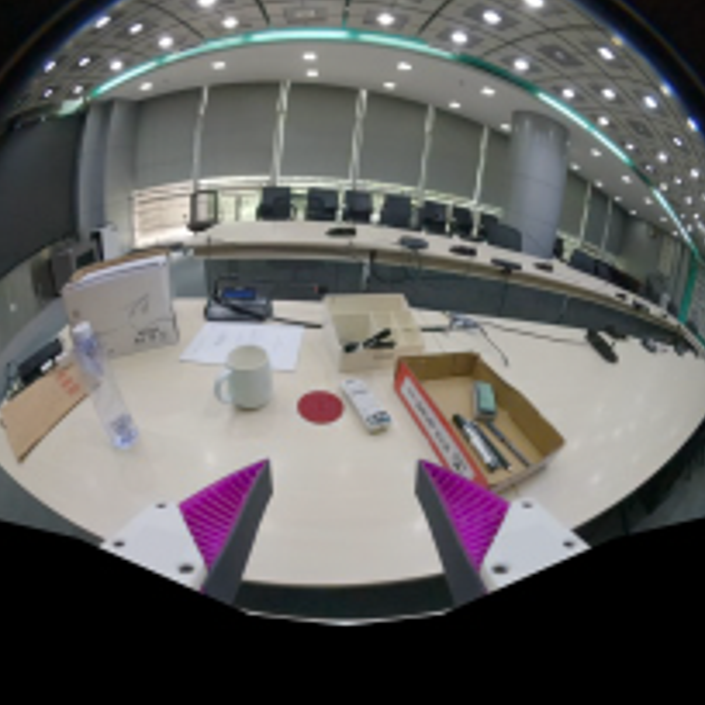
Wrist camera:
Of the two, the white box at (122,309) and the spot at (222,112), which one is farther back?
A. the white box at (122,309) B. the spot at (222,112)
B
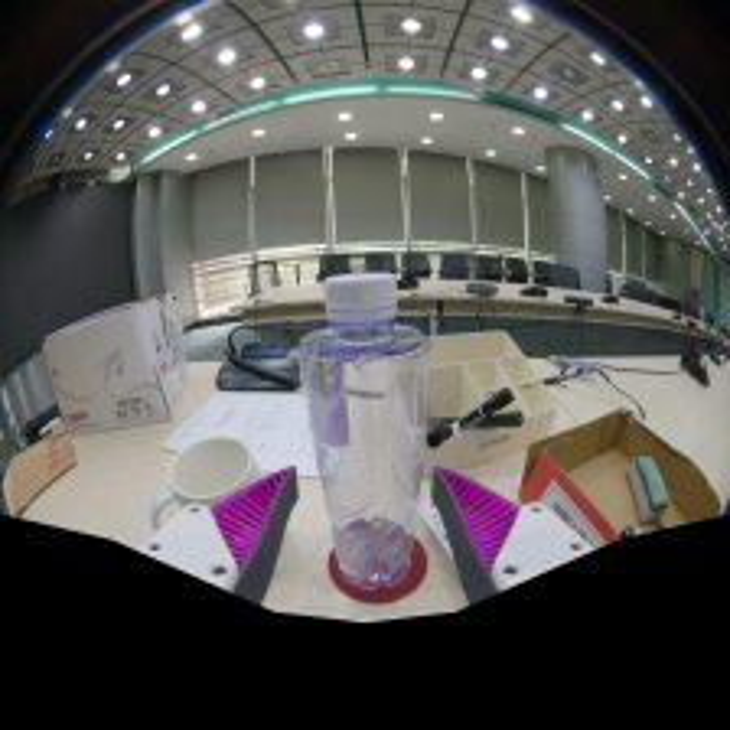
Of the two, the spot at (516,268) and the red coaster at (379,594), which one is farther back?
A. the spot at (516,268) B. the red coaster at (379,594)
A
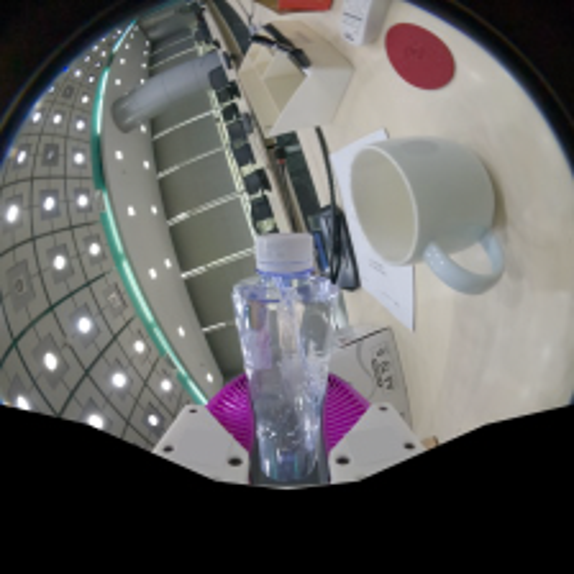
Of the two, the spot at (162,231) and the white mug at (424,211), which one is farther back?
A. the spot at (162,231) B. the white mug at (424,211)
A
